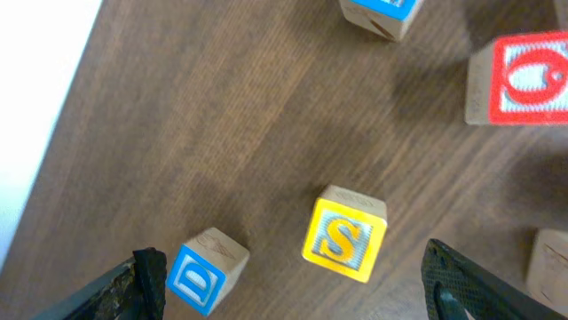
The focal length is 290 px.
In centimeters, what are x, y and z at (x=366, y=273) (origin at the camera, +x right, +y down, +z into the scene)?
(3.7, 5.0, 12.8)

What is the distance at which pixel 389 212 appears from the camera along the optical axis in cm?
15.3

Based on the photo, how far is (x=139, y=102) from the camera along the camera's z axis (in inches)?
7.80

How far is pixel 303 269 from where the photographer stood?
173 millimetres

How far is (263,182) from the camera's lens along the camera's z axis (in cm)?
17.5

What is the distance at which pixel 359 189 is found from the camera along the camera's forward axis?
157 millimetres

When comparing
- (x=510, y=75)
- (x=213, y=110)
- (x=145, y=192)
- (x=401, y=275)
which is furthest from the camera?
(x=145, y=192)

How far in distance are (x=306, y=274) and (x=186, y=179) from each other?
3.88 inches

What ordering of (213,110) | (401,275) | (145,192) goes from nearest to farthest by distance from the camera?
1. (401,275)
2. (213,110)
3. (145,192)

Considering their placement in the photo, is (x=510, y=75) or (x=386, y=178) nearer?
(x=510, y=75)

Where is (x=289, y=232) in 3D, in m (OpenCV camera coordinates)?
(0.003, 0.043, 0.173)

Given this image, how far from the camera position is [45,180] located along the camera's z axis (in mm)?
239

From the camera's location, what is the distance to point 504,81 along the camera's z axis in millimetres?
103

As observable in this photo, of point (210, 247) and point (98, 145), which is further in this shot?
point (98, 145)

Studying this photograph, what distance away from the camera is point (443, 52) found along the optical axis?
0.449ft

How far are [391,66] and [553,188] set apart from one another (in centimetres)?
9.1

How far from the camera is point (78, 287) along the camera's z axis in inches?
9.50

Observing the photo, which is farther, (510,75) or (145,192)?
(145,192)

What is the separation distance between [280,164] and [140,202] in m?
0.112

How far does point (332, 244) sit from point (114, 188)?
0.172 metres

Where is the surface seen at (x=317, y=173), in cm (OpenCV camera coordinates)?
(1.9, 0.8, 16.3)

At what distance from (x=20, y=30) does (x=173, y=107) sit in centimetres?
9.5

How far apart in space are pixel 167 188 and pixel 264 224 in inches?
2.94
